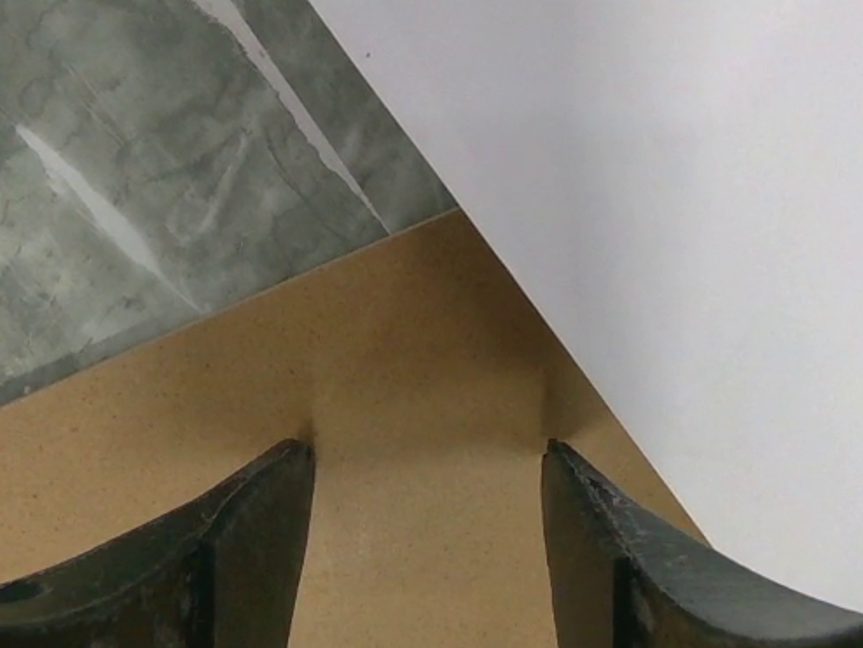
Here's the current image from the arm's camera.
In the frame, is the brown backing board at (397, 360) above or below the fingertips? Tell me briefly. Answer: In the frame, the brown backing board at (397, 360) is above the fingertips.
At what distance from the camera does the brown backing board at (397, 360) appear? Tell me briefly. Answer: Approximately 0.150 m.
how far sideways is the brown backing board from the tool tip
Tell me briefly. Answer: Best guess: 0.005 m left.
